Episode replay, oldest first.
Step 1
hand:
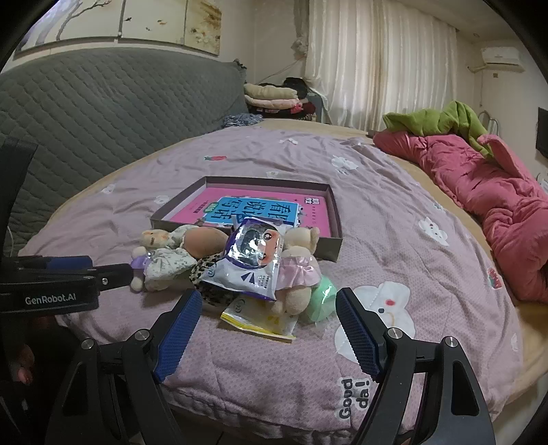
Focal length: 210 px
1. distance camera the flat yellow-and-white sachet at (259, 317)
Somewhere near 20 cm.
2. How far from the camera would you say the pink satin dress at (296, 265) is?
Its depth is about 21 cm.
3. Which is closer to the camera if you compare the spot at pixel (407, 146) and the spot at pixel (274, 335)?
The closer one is the spot at pixel (274, 335).
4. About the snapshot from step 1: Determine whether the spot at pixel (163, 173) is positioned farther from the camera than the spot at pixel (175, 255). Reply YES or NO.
YES
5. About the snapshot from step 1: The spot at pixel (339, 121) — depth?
Roughly 247 cm.
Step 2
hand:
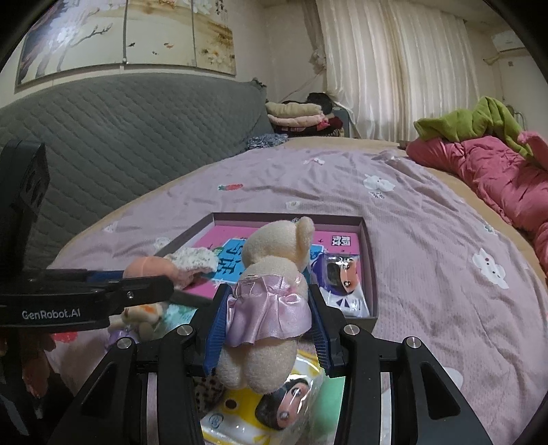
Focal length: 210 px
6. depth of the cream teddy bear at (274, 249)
Estimated at 12 cm.
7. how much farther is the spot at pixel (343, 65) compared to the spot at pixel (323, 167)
Something like 121 cm.
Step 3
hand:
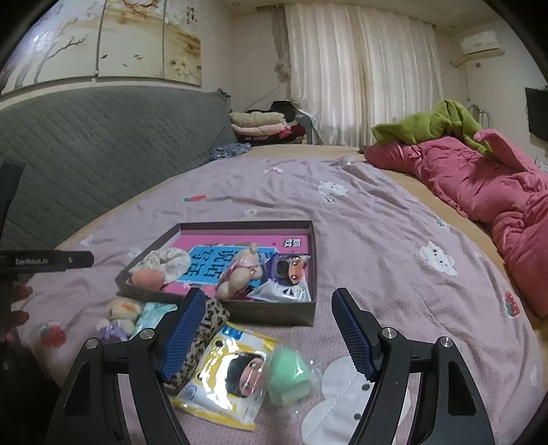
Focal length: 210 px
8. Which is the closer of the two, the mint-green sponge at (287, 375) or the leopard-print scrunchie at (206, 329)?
The mint-green sponge is closer.
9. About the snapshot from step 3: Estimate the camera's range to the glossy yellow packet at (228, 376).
17 cm.
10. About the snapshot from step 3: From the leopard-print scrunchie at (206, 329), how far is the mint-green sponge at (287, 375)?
Estimated: 10 cm.
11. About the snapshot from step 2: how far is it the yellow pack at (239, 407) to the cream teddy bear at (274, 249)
Just about 13 cm.
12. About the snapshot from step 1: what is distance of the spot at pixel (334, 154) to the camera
Close to 72 cm.
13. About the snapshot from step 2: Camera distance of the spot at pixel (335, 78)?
The camera is 203 cm from the spot at pixel (335, 78).
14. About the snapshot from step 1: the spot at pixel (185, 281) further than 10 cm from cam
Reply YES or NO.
YES
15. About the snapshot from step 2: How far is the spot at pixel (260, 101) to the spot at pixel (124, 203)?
148 cm
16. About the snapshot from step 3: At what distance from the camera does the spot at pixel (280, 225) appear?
About 42 cm.
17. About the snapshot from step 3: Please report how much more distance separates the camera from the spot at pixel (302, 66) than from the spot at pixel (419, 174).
My estimate is 134 cm.
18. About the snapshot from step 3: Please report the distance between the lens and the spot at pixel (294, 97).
About 235 cm from the camera.
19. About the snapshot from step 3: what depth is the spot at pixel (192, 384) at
About 15 cm.
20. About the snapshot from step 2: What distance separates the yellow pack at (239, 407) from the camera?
I'd estimate 12 cm.
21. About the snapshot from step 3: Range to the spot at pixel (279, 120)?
About 177 cm.
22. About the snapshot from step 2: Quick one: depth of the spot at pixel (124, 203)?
Depth: 63 cm.
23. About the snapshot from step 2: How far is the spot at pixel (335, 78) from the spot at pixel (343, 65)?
About 22 cm, straight-line.
